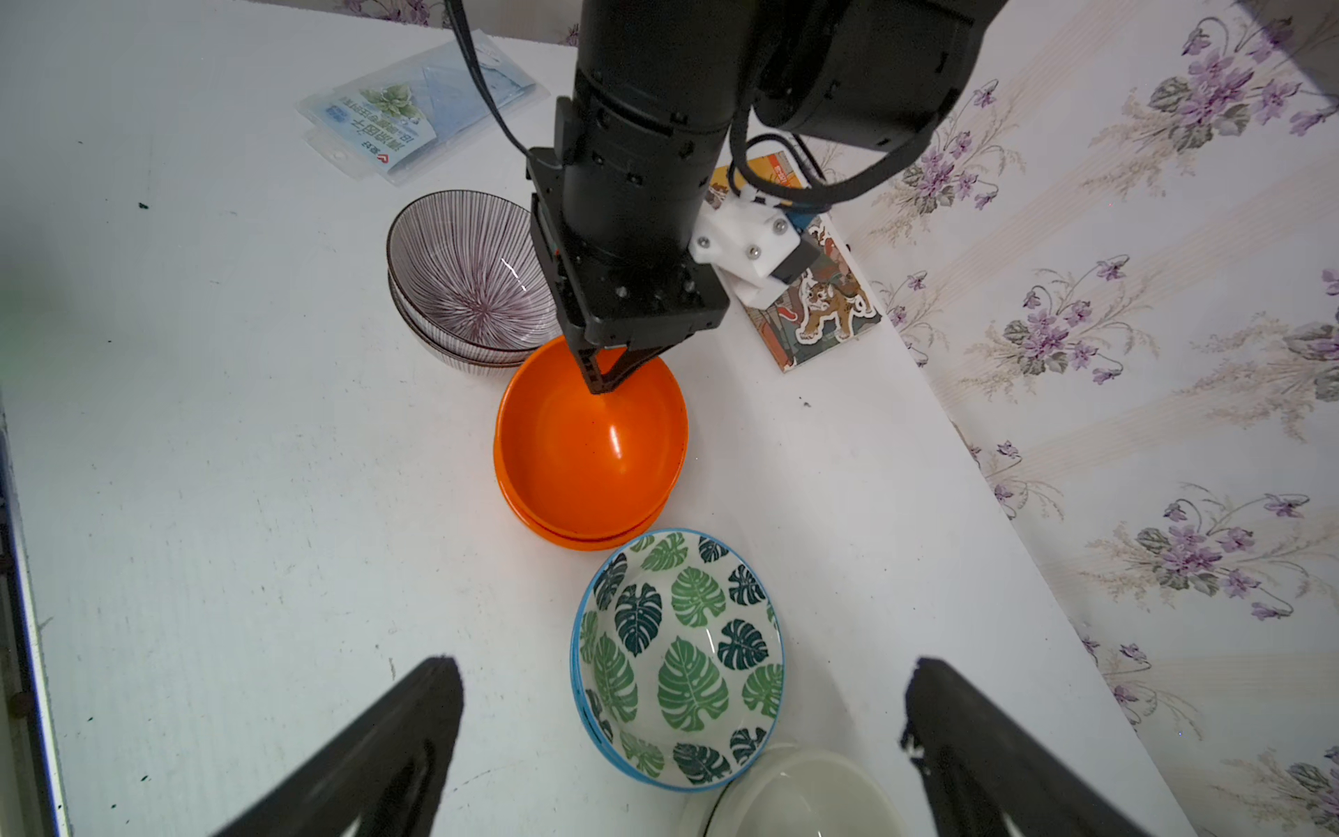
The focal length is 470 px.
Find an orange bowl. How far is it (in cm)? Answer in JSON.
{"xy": [588, 455], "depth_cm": 30.9}
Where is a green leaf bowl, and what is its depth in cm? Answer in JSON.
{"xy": [676, 632], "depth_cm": 30.1}
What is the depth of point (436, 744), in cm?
9.2
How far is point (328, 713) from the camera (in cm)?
23.4
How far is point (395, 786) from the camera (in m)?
0.081
